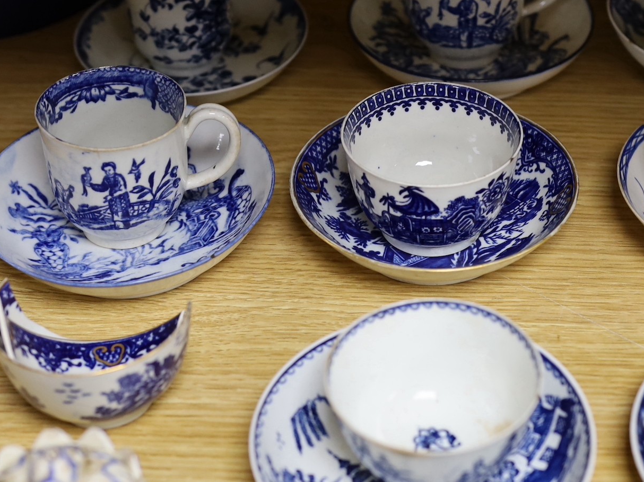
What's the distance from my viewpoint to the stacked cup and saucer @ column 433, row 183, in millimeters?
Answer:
617 mm.
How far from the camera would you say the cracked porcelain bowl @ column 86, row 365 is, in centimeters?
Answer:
53 cm.
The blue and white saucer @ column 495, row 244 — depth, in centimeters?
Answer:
59 cm.
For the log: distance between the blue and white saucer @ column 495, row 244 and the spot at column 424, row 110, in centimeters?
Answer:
7 cm.
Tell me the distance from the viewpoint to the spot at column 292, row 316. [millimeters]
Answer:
571 mm.
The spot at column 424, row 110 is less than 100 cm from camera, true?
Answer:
Yes.
